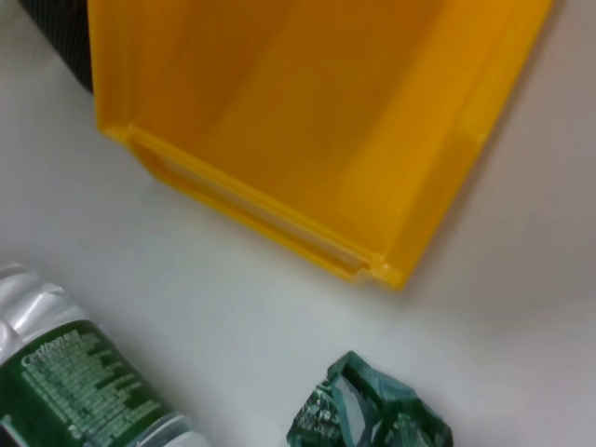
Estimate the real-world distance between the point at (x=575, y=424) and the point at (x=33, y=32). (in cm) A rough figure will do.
34
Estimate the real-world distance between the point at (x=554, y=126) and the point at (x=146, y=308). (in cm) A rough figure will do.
22
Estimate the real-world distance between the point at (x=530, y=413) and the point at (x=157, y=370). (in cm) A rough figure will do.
17
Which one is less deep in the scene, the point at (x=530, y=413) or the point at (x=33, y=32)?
point at (x=530, y=413)
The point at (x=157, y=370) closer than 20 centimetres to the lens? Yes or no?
No
